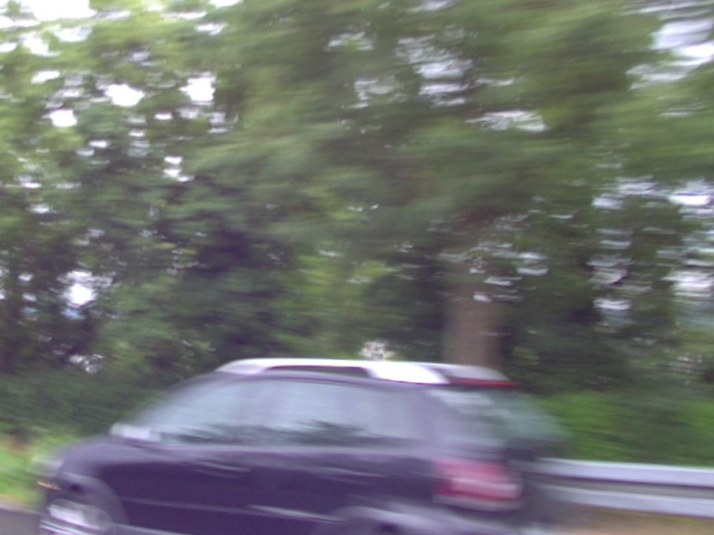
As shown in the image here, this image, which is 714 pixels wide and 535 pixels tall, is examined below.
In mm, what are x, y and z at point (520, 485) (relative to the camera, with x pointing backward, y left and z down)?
(-5130, -847, 1142)

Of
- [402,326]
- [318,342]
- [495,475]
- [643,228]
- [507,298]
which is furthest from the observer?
[318,342]

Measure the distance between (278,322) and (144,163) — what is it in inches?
119

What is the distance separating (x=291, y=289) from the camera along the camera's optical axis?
46.0 ft

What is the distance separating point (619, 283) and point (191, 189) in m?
6.36

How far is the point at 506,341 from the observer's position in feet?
41.0

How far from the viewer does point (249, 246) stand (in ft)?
50.2

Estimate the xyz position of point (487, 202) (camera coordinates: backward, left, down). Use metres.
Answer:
(-7.69, -0.98, -0.48)

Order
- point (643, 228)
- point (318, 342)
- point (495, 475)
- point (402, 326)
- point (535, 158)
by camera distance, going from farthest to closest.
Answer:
point (318, 342)
point (402, 326)
point (643, 228)
point (535, 158)
point (495, 475)

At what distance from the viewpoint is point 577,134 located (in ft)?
25.3

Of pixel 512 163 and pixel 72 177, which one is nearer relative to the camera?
pixel 512 163

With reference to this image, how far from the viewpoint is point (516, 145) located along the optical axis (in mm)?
7294

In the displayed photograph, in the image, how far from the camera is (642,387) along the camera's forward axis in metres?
11.4

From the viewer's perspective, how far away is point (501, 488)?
505 centimetres

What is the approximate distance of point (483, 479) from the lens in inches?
193

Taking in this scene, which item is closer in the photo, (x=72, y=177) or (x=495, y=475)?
(x=495, y=475)

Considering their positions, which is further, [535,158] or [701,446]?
[701,446]

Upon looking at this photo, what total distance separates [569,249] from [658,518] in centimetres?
397

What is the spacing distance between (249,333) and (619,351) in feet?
16.0

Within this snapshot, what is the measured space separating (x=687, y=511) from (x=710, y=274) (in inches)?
262

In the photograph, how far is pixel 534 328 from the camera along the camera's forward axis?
1206 centimetres

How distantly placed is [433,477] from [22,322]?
49.2 feet

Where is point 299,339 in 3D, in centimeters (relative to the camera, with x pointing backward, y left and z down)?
(-1443, 91, 108)
